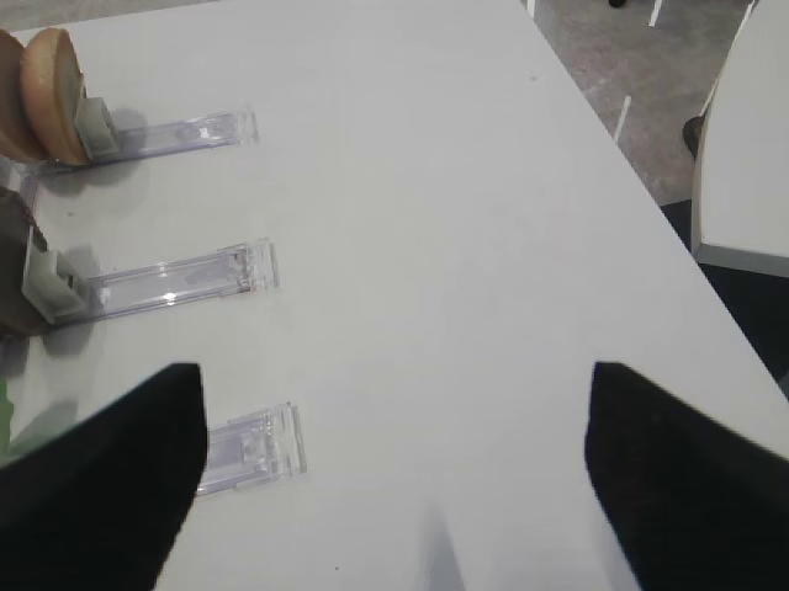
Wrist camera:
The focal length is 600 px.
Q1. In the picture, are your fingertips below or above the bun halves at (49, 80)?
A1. In the picture, the fingertips are below the bun halves at (49, 80).

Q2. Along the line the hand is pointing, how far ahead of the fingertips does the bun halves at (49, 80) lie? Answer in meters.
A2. To be level with the bun halves at (49, 80), the gripper must still advance 0.278m.

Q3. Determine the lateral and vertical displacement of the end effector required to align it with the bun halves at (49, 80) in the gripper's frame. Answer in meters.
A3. The sideways and vertical offset from the gripper's axis to the bun halves at (49, 80) is 0.206m left and 0.044m up.

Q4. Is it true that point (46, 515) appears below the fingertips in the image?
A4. Yes.

